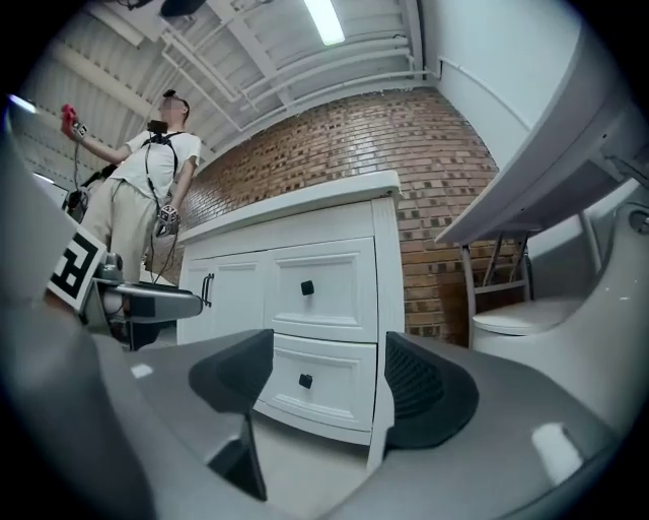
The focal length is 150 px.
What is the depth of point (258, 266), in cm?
41.9
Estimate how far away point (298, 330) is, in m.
0.328
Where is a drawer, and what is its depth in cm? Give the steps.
Position in the image: (320, 293)
Endpoints: (320, 244), (320, 338)
Size in the image = 338 - 244 = 94 px
True size ~ 21.0 cm
Distance from the camera = focal length * true size / size in the image = 150 * 21.0 / 94 = 33.5 cm
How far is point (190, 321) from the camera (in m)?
0.521
